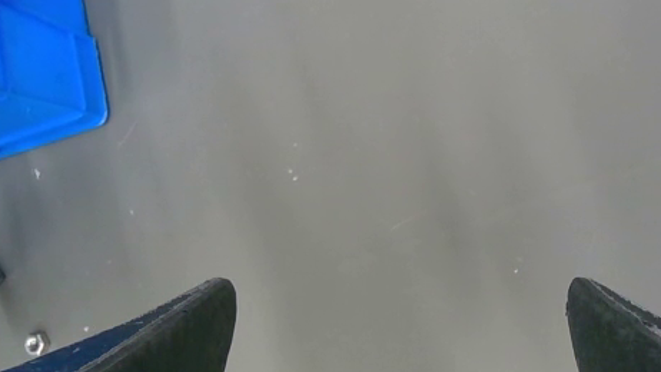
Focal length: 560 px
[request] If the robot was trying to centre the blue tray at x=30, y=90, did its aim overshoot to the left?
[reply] no
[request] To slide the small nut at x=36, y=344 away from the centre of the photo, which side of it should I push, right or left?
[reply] right
